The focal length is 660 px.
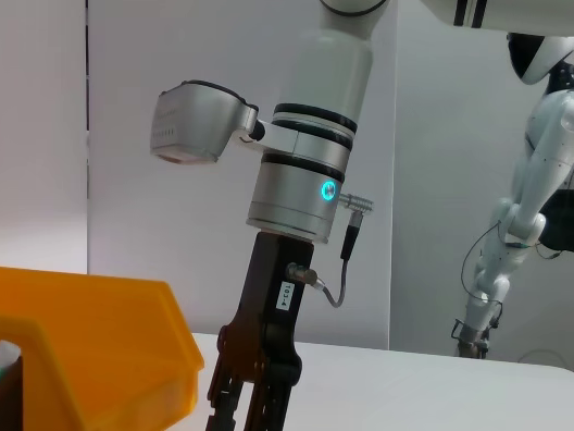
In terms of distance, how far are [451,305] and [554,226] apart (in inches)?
32.76

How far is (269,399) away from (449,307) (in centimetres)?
238.9

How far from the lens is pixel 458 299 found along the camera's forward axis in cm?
266.1

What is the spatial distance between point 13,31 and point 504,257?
4.660 ft

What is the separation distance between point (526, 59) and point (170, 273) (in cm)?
140.8

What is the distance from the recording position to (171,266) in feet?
2.812

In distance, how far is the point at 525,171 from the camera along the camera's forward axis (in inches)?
70.84

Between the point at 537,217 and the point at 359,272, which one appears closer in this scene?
the point at 359,272

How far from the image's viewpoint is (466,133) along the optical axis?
262.6 cm

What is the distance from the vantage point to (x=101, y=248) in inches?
34.51

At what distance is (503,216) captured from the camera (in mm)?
1819

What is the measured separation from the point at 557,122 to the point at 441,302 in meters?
1.146

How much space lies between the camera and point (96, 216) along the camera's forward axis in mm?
875

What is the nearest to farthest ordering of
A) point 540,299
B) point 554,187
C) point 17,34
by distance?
point 17,34 → point 554,187 → point 540,299

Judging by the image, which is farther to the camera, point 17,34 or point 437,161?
point 437,161

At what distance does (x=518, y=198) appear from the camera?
181.2 cm

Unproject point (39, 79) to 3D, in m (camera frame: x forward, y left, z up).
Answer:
(0.767, 0.284, 0.156)

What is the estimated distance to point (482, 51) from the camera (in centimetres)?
259.8

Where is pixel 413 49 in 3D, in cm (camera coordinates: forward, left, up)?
(263.7, -50.3, 66.0)

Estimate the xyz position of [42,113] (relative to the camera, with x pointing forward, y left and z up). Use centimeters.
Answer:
(77.4, 28.3, 11.8)

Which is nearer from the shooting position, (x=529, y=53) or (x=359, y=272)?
(x=359, y=272)

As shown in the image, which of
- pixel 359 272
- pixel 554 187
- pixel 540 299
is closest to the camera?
pixel 359 272

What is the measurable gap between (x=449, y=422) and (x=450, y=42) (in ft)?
7.494
